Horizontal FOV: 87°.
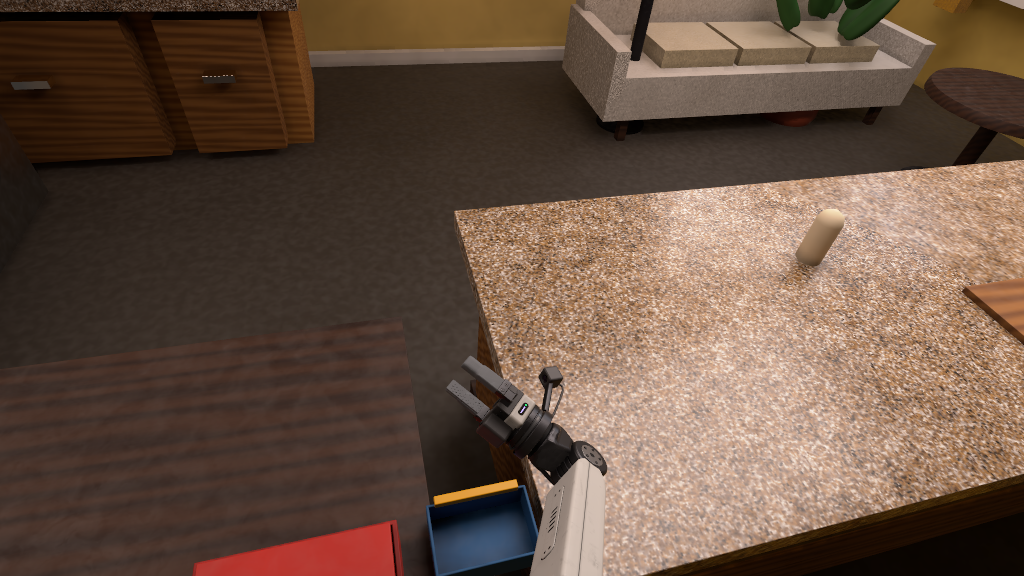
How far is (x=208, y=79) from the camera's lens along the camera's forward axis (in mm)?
2929

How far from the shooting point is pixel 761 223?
1644 mm

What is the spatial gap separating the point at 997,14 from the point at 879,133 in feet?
4.662

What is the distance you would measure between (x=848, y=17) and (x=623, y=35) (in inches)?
63.32

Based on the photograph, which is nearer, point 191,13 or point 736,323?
point 736,323

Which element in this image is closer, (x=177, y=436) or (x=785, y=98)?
(x=177, y=436)

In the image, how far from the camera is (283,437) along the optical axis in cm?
107.8

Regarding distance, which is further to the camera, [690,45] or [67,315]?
[690,45]

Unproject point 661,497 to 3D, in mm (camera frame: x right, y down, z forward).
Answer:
(275, 385, 995)

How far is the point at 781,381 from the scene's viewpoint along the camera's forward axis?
3.973 feet

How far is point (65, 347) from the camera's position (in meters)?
2.270

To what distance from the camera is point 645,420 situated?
1111mm

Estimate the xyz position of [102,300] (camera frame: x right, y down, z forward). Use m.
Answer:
(-1.866, 0.057, 2.468)

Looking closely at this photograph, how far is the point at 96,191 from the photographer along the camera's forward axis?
303.2 centimetres

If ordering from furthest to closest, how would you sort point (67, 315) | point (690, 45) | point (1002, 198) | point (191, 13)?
point (690, 45)
point (191, 13)
point (67, 315)
point (1002, 198)

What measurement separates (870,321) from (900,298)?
0.157 meters

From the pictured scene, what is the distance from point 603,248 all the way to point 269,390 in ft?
2.972

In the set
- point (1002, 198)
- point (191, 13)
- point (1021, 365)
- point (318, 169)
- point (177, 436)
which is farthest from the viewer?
point (318, 169)

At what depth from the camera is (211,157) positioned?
3358 mm

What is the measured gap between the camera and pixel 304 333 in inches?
50.03

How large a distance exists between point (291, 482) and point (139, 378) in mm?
437

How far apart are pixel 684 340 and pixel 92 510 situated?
1219 mm

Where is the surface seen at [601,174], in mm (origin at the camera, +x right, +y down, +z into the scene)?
(588, -745, 3556)
